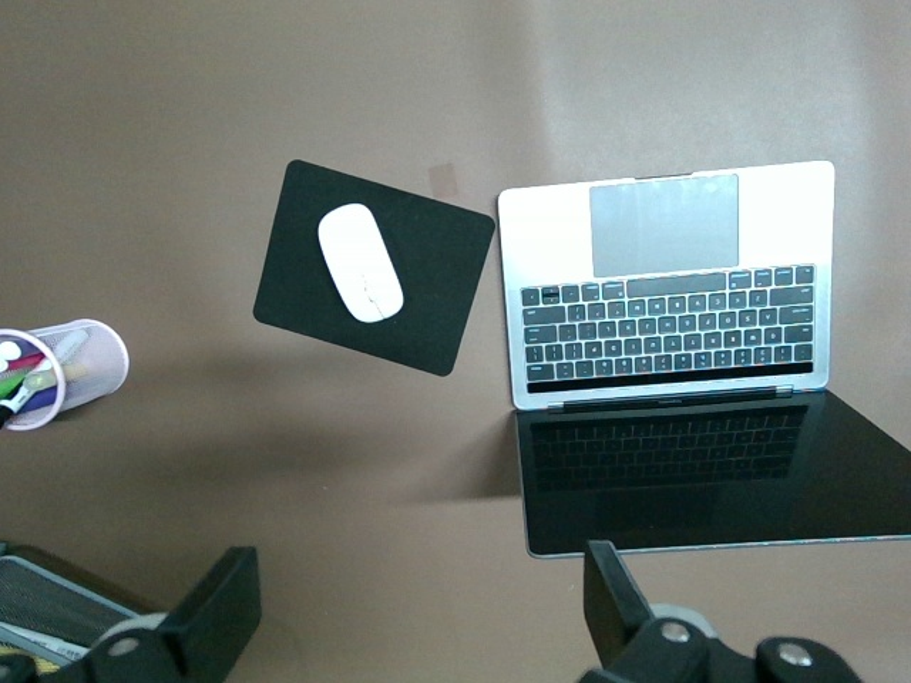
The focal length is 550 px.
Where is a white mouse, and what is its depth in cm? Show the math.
Pixel: (352, 245)
Opposite edges: (338, 209), (381, 319)
Size in pixels = sqrt((381 - 338)**2 + (319 - 209)**2) = 118 px
Actual size ~ 10.9 cm
Distance from the camera = focal length * actual size / size in pixels = 550 * 10.9 / 118 = 50.8 cm
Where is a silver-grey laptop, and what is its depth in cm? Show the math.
Pixel: (672, 288)
Opposite edges: (506, 300), (830, 275)
Size in pixels = sqrt((830 - 506)**2 + (300 - 275)**2) = 325 px
Actual size ~ 29.9 cm
Distance from the camera = focal length * actual size / size in pixels = 550 * 29.9 / 325 = 50.6 cm
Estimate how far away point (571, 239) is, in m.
0.511
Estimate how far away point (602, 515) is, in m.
0.388
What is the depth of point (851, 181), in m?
0.495
